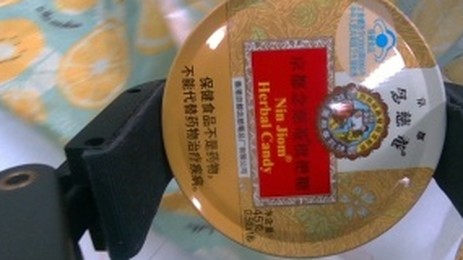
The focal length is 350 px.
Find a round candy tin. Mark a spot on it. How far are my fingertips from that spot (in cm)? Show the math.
Where the fingertips would meet: at (291, 121), depth ~ 10.8 cm
Round candy tin: at (302, 116), depth ~ 7.8 cm
Forward = object depth - fingertip depth = 7.8 - 10.8 = -3.0 cm
Right of the fingertips ~ 0.1 cm
Down from the fingertips ~ 0.0 cm
Total distance = sqrt(forward**2 + right**2 + down**2) = sqrt((-3.0)**2 + 0.1**2 + 0.0**2) = 3.0 cm
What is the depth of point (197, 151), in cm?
7.8
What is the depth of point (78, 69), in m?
0.197
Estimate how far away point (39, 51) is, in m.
0.206
